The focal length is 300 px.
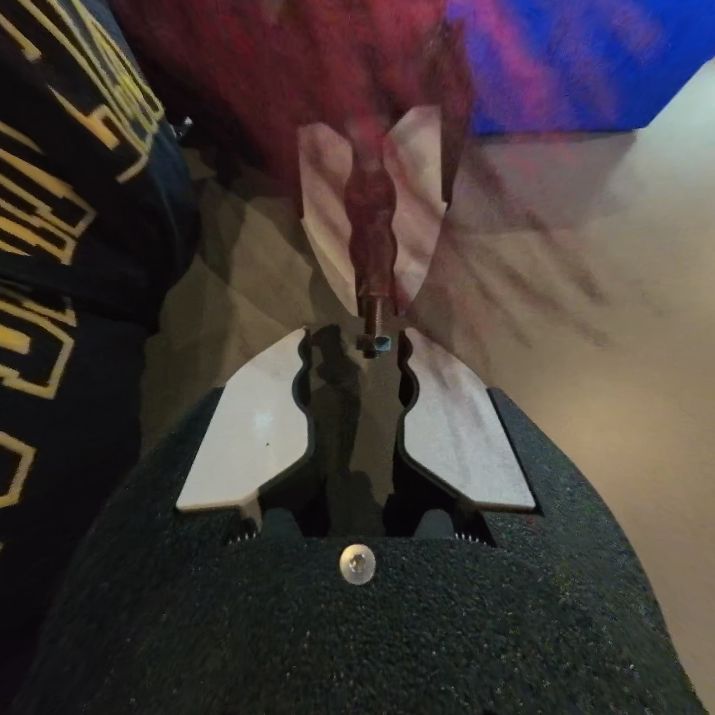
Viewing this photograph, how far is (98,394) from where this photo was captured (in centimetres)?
11.1

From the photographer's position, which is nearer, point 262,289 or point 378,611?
point 378,611

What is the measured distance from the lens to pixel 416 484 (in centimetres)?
7.0

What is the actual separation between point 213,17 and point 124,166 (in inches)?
3.43

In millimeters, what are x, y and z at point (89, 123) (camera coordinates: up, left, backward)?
(88, 101, -114)

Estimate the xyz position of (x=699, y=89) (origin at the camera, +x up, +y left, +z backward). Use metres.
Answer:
(0.294, -0.375, -0.329)

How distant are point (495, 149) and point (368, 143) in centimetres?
18.9

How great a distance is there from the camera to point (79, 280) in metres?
0.11

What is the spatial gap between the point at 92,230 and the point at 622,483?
0.27m

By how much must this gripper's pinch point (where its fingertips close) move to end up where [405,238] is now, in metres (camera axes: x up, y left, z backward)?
(0.046, -0.023, 0.000)

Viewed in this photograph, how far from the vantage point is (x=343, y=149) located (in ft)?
0.46

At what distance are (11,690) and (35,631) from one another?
0.072 feet

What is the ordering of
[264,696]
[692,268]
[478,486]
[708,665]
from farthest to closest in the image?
[692,268], [708,665], [478,486], [264,696]

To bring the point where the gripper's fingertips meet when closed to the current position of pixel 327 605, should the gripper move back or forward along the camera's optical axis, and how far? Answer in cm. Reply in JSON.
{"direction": "back", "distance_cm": 9.9}

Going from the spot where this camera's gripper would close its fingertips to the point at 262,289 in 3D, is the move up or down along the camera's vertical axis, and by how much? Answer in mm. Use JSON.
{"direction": "up", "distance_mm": 34}

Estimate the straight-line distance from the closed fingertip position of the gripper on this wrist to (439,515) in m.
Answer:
0.10

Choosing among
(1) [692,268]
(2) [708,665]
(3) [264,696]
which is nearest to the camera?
(3) [264,696]

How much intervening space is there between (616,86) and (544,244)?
0.532 ft

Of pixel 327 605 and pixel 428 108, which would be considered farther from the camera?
pixel 428 108

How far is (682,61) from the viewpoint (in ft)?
0.77

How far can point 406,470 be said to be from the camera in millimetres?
70

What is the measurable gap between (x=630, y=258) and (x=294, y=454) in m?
0.27

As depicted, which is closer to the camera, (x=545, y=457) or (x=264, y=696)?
(x=264, y=696)

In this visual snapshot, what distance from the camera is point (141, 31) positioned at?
0.604 ft

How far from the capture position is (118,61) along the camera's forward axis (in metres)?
0.14

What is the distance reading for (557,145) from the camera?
10.82 inches

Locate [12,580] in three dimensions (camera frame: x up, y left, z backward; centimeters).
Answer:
(-6.6, 10.2, -8.9)
